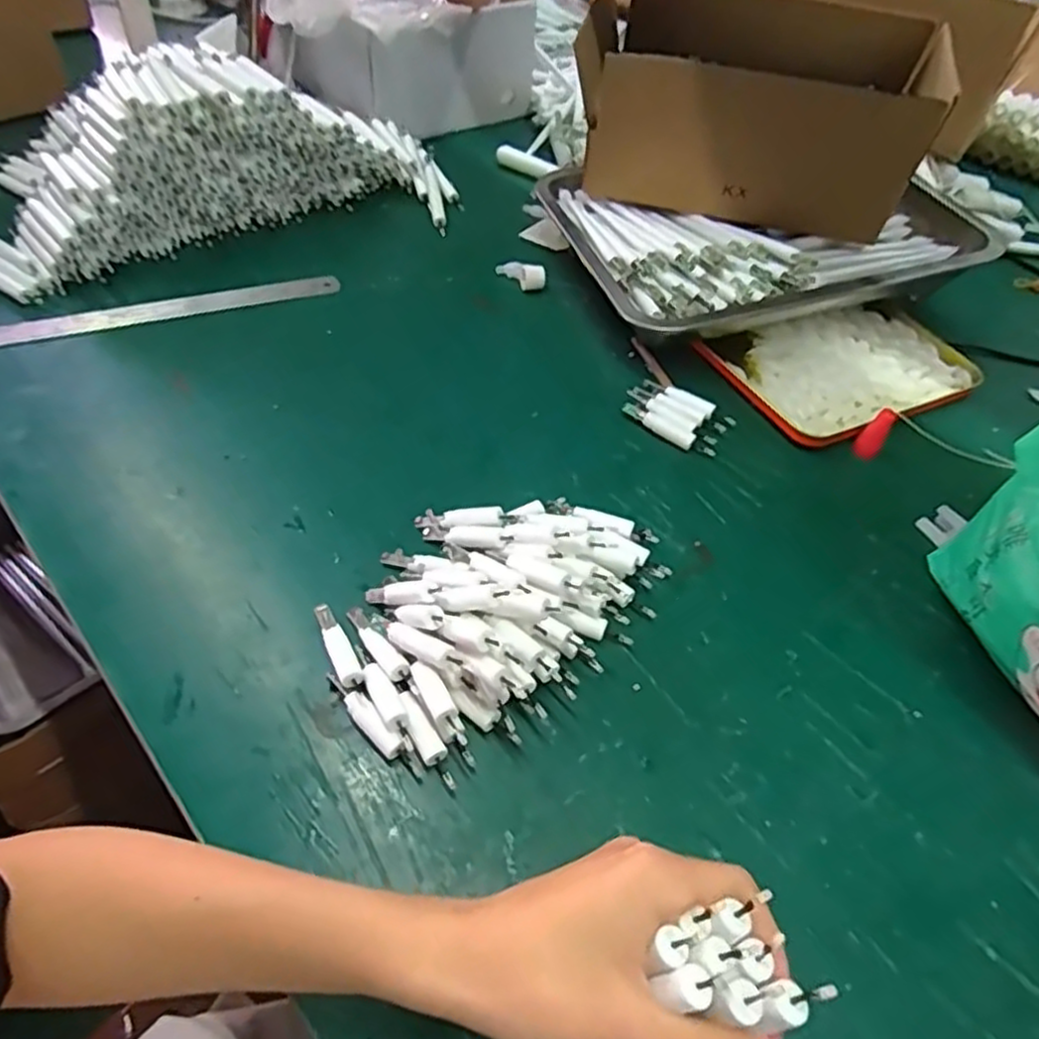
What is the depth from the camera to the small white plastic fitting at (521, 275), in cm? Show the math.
Opposite edges: (494, 269), (546, 278)
Real span across the line of sight ≈ 4.9 cm
Apparent span = √((546 − 494)² + (278 − 269)²) = 53 px
Focal length ≈ 730 px
Distance from the camera = focal length × real span ÷ apparent span = 730 × 4.9 ÷ 53 = 67.5 cm
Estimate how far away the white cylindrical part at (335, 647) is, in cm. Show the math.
Opposite edges: (322, 604), (354, 688)
Real span across the line of sight ≈ 5.1 cm
Apparent span = √((354 − 322)² + (688 − 604)²) = 90 px
Distance from the camera = focal length × real span ÷ apparent span = 730 × 5.1 ÷ 90 = 41.4 cm
